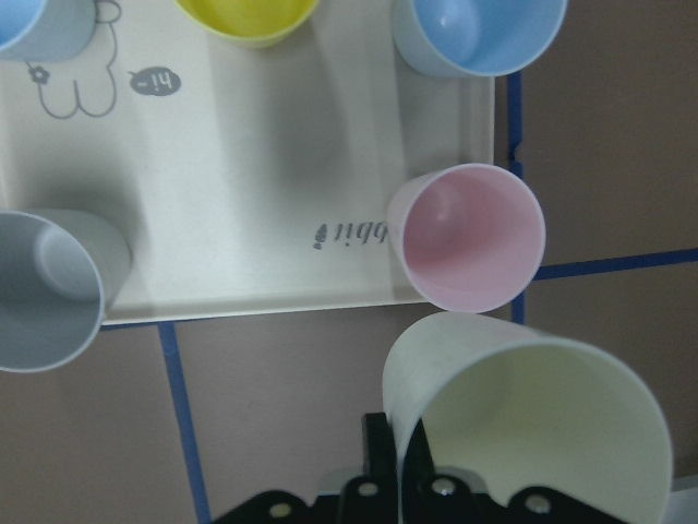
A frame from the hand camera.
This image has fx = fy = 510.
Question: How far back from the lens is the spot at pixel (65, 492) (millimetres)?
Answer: Roughly 339 mm.

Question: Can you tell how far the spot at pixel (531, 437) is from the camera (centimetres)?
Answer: That's 19.0 cm.

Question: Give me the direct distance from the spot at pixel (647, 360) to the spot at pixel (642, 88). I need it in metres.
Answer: It comes to 0.199 m.

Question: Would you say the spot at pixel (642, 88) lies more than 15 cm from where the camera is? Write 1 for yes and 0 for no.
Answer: 1

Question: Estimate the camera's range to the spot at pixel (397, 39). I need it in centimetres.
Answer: Close to 28.8 cm.

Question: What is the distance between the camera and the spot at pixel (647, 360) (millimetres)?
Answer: Looks like 384 mm.

